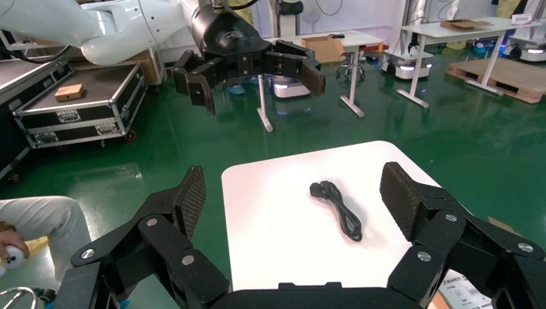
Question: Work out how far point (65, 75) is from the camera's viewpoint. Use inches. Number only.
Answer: 110.4

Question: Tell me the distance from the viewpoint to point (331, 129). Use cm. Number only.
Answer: 254.1

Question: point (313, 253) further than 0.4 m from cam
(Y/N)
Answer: Y

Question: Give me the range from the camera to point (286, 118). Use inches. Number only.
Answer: 109.1

